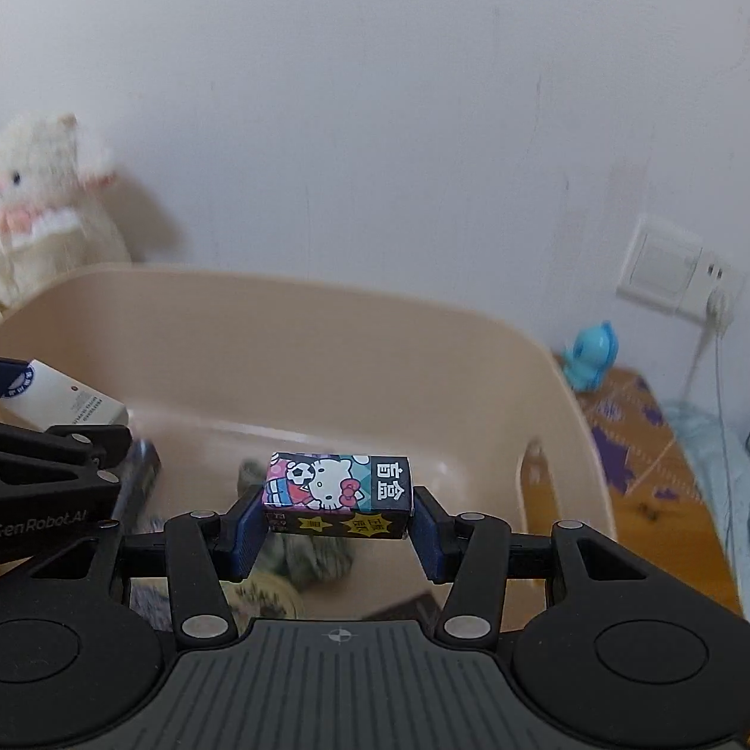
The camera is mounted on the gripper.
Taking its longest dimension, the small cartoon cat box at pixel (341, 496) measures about 1.8 in.
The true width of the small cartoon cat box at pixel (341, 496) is 1.0 in.
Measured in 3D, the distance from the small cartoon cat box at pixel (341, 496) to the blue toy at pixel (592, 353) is 13.5 in.
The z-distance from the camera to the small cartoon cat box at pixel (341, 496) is 5.1 in.
